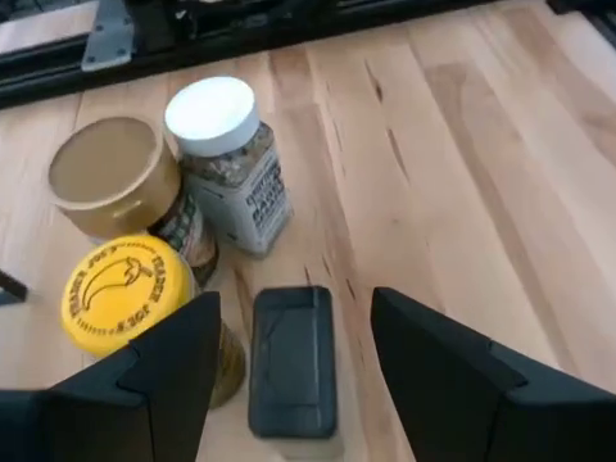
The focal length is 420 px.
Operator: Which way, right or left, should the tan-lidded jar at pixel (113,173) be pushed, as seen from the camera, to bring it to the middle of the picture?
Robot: Right
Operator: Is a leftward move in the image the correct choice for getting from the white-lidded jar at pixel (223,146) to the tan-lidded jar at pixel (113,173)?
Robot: Yes
